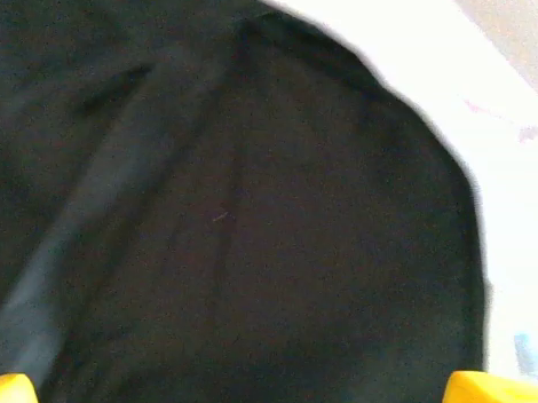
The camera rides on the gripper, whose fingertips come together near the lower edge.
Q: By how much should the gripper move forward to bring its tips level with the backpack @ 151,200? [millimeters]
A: The backpack @ 151,200: 156 millimeters.
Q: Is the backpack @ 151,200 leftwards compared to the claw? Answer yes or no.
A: yes
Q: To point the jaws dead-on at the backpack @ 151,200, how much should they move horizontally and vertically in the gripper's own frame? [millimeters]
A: Go 47 millimeters to the left and 24 millimeters down.
